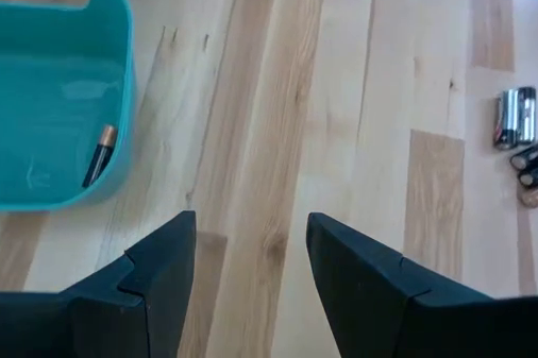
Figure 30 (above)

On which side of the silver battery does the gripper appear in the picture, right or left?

left

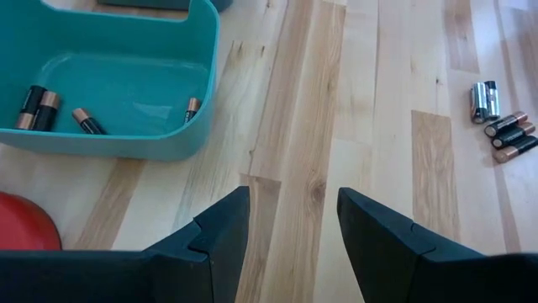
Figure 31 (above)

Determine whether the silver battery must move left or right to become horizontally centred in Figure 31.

left

